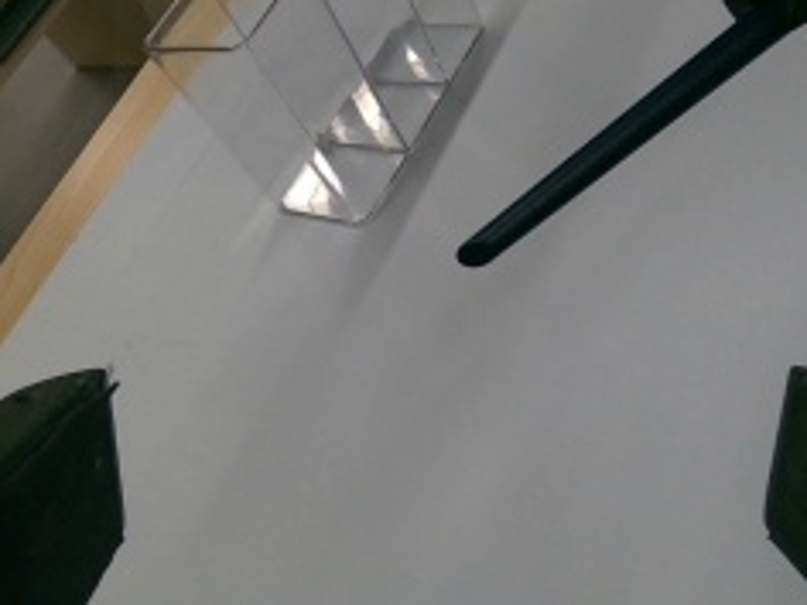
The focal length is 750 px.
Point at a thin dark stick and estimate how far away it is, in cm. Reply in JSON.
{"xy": [760, 25], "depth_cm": 12.8}
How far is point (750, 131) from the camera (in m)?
0.27
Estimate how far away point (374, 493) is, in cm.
26.4
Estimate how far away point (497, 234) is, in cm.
12.6
